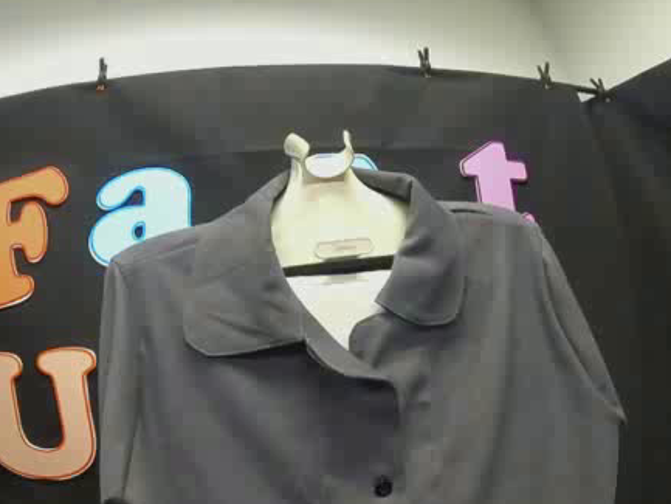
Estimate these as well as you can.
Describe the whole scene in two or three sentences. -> A dark grey collared garment hangs on a pale, cream-coloured support in front of a black cloth backdrop. Colourful letters in orange, blue, pink and peach are on the backdrop, and small dark clips run along its top edge. A pale wall shows above the cloth.
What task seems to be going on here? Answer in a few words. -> Possibly handling or displaying a garment
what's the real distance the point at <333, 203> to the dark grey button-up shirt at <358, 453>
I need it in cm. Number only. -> 24.3
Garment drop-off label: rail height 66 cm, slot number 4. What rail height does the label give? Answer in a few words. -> 66 cm
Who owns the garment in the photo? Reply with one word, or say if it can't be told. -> Unknown
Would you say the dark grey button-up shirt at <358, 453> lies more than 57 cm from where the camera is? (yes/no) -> No
